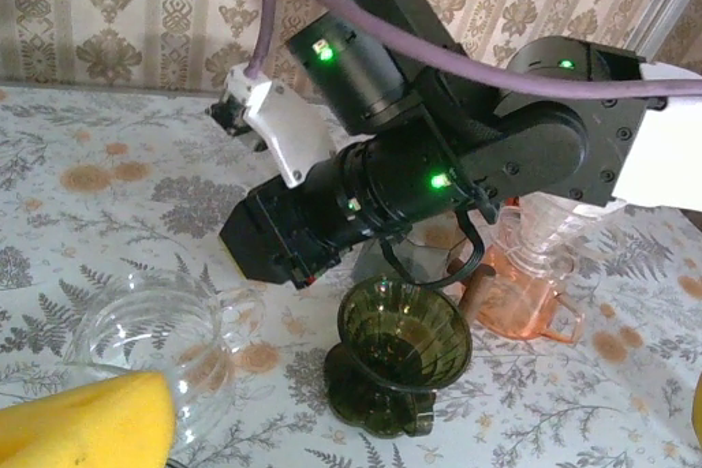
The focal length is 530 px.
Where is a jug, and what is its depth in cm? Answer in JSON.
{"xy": [152, 319], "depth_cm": 42.5}
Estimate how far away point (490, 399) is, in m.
0.476
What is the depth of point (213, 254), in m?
0.494
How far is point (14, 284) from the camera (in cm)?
40.9
